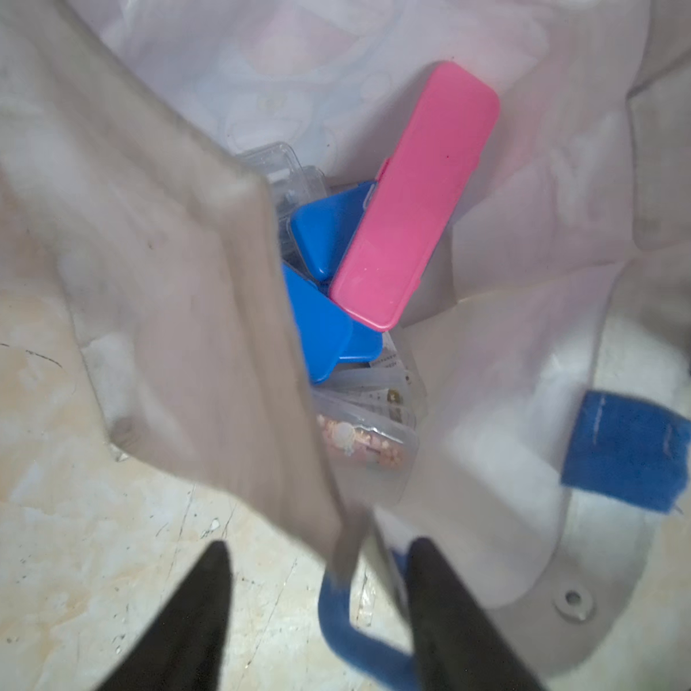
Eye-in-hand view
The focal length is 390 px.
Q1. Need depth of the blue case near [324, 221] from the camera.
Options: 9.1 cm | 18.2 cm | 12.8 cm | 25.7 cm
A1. 25.7 cm

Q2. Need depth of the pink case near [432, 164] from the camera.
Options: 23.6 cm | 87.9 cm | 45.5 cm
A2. 23.6 cm

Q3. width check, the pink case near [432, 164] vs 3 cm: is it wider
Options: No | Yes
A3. Yes

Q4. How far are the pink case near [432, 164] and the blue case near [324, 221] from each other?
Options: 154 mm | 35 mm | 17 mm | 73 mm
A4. 73 mm

